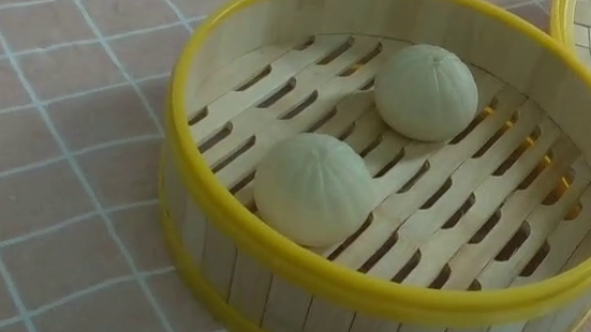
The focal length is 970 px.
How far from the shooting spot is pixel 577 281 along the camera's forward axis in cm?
37.3

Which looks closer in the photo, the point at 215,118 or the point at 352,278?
the point at 352,278

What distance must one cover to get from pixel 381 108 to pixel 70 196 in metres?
0.151

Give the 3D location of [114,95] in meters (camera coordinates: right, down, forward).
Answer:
(-0.090, -0.035, 0.493)

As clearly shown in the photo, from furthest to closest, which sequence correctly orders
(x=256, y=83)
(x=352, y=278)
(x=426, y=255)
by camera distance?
1. (x=256, y=83)
2. (x=426, y=255)
3. (x=352, y=278)

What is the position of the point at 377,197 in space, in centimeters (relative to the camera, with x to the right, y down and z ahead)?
(3.7, 1.4, 43.6)

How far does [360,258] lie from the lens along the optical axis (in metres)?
0.409

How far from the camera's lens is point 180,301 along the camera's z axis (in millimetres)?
412

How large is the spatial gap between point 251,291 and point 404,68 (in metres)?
0.142

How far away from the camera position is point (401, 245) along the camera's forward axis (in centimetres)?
41.7

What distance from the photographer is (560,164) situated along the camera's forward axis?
474 mm

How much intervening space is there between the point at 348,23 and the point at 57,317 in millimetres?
222

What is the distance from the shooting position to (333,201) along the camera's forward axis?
400 millimetres

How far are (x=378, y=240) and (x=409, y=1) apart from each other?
158mm

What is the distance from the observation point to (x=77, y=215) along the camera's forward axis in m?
0.436

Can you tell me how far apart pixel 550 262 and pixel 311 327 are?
0.389 feet

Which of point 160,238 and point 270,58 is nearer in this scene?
point 160,238

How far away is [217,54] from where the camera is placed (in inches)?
18.73

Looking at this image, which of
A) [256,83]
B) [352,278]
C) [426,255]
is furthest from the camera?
[256,83]

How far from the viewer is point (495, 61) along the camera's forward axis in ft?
1.686

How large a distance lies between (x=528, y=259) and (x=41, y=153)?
0.228 meters

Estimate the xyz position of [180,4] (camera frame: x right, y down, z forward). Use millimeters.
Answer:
(-64, -91, 557)
